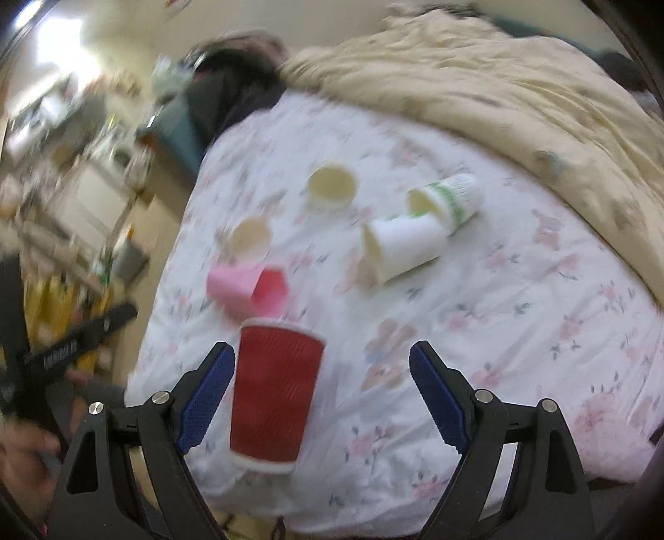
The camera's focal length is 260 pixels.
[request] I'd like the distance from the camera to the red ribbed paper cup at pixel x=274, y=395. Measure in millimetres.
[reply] Estimated at 193 mm.
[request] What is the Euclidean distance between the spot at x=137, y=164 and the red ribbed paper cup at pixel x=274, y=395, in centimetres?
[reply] The distance is about 96 cm.
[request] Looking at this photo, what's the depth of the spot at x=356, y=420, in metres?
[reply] Depth: 0.21 m.
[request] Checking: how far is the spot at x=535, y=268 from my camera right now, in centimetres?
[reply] Its depth is about 22 cm.
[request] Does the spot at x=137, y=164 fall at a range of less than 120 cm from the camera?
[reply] yes
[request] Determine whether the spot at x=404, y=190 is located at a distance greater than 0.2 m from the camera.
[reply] yes
